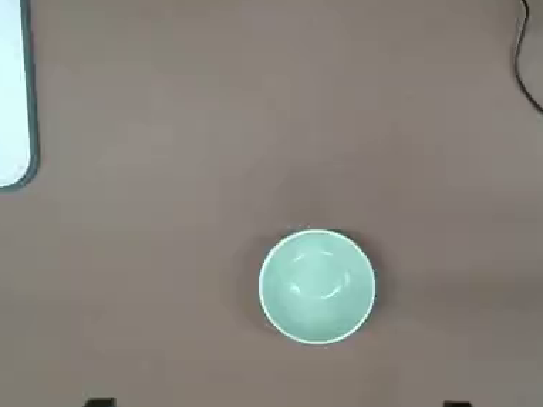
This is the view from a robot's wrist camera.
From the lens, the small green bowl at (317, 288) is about 61 centimeters away.
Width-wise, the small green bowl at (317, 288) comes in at 13 centimeters.
